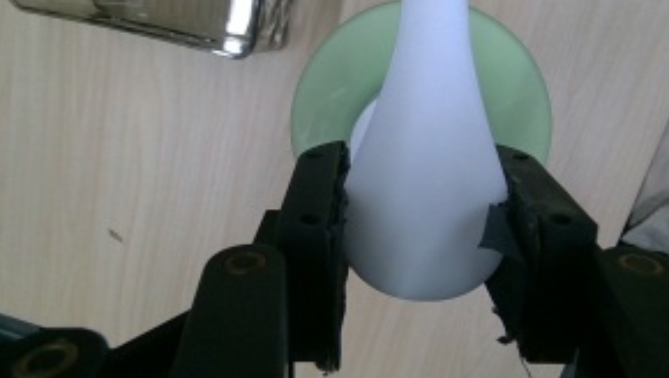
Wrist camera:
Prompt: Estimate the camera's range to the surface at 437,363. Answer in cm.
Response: 41.7cm

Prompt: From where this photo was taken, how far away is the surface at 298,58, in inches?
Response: 14.2in

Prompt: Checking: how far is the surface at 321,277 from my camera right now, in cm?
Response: 8.0cm

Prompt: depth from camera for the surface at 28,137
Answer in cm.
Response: 42.3cm

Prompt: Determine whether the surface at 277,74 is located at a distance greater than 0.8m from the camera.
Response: no

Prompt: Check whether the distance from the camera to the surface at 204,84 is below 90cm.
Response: yes

